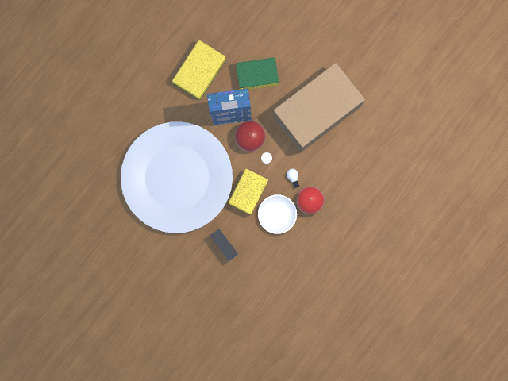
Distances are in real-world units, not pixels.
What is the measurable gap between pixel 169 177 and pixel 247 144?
0.640 feet

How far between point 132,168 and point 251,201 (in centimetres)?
27.9

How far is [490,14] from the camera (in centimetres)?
213.6

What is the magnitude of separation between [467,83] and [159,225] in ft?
2.517

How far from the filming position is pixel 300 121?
202.5 centimetres

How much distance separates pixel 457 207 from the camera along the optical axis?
6.882 ft

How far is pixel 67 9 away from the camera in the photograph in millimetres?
2145

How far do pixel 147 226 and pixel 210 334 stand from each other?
28.0cm

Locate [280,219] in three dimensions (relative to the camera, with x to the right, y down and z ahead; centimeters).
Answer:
(6.0, 6.5, 209.5)

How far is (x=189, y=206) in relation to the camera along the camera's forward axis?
209.9cm

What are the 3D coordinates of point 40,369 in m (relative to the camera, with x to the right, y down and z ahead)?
(-0.473, 0.397, 2.074)

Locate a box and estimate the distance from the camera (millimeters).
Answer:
(318,107), 2027 millimeters

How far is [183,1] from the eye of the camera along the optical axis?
2145 mm

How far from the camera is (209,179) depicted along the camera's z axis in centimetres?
210.4

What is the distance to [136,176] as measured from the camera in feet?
6.889
